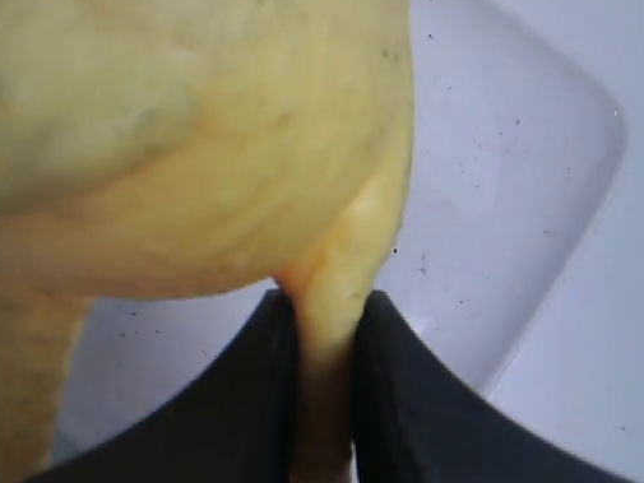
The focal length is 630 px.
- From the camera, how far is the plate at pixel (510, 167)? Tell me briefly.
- About 27.3 centimeters from the camera.
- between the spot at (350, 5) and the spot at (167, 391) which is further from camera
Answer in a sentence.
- The spot at (167, 391) is the farther one.
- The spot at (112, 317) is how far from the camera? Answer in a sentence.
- The spot at (112, 317) sits about 22.7 centimeters away.
